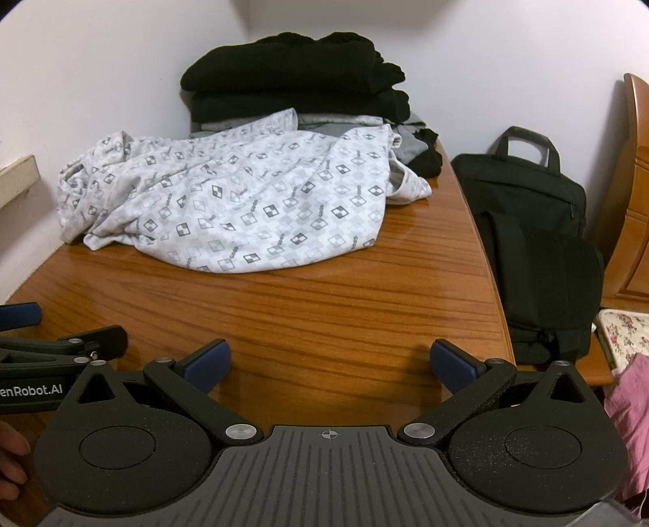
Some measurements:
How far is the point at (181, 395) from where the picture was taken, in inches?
2.7 inches
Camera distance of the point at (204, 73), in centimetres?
34.6 centimetres
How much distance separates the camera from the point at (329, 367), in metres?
0.158 metres
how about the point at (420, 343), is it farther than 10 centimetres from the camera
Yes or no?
yes
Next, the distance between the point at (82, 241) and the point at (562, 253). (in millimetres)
830 millimetres
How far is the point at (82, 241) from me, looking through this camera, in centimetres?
25.3 centimetres
